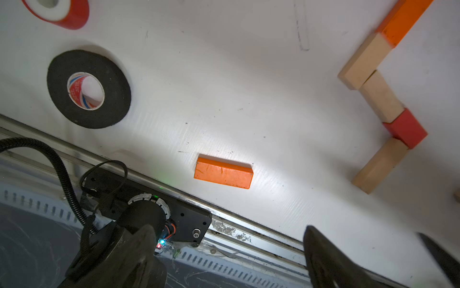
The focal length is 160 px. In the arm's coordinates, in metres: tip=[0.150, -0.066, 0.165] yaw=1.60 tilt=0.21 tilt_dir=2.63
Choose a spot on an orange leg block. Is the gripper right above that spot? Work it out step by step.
Orange leg block: at (214, 171)
Where the gripper would land: (217, 147)
Error right in the picture ≈ -0.006 m
Error up in the picture ≈ -0.031 m
Picture right, in the arm's axes = (cos(yaw), sin(yaw)) = (cos(1.60), sin(1.60)) = (-0.029, 1.000)
Picture up, in the arm's axes = (-sin(yaw), cos(yaw)) = (-1.000, -0.029)
Move = error right × picture right + error up × picture up = -0.006 × (-0.029, 1.000) + (-0.031) × (-1.000, -0.029) = (0.031, -0.005) m
Target = tip + move = (0.150, -0.066) + (0.031, -0.005) = (0.181, -0.071) m
Distance to move = √(0.031² + (-0.005)²) = 0.031 m
Lined up (within 0.02 m)? 0.031 ≥ 0.02, so no
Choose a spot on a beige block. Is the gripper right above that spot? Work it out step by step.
Beige block: at (372, 51)
Where the gripper would land: (217, 147)
Error right in the picture ≈ 0.198 m
Error up in the picture ≈ 0.121 m
Picture right, in the arm's axes = (cos(yaw), sin(yaw)) = (cos(1.60), sin(1.60)) = (-0.029, 1.000)
Picture up, in the arm's axes = (-sin(yaw), cos(yaw)) = (-1.000, -0.029)
Move = error right × picture right + error up × picture up = 0.198 × (-0.029, 1.000) + 0.121 × (-1.000, -0.029) = (-0.127, 0.194) m
Target = tip + move = (0.150, -0.066) + (-0.127, 0.194) = (0.023, 0.128) m
Distance to move = √((-0.127)² + 0.194²) = 0.232 m
Lined up (within 0.02 m)? 0.232 ≥ 0.02, so no
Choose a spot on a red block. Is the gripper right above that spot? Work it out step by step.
Red block: at (405, 128)
Where the gripper would land: (217, 147)
Error right in the picture ≈ 0.273 m
Error up in the picture ≈ 0.027 m
Picture right, in the arm's axes = (cos(yaw), sin(yaw)) = (cos(1.60), sin(1.60)) = (-0.029, 1.000)
Picture up, in the arm's axes = (-sin(yaw), cos(yaw)) = (-1.000, -0.029)
Move = error right × picture right + error up × picture up = 0.273 × (-0.029, 1.000) + 0.027 × (-1.000, -0.029) = (-0.035, 0.272) m
Target = tip + move = (0.150, -0.066) + (-0.035, 0.272) = (0.115, 0.206) m
Distance to move = √((-0.035)² + 0.272²) = 0.274 m
Lined up (within 0.02 m)? 0.274 ≥ 0.02, so no
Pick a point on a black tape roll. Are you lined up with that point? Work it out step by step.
Black tape roll: at (71, 67)
Where the gripper would land: (217, 147)
Error right in the picture ≈ -0.169 m
Error up in the picture ≈ 0.102 m
Picture right, in the arm's axes = (cos(yaw), sin(yaw)) = (cos(1.60), sin(1.60)) = (-0.029, 1.000)
Picture up, in the arm's axes = (-sin(yaw), cos(yaw)) = (-1.000, -0.029)
Move = error right × picture right + error up × picture up = -0.169 × (-0.029, 1.000) + 0.102 × (-1.000, -0.029) = (-0.097, -0.172) m
Target = tip + move = (0.150, -0.066) + (-0.097, -0.172) = (0.053, -0.238) m
Distance to move = √((-0.097)² + (-0.172)²) = 0.197 m
Lined up (within 0.02 m)? 0.197 ≥ 0.02, so no
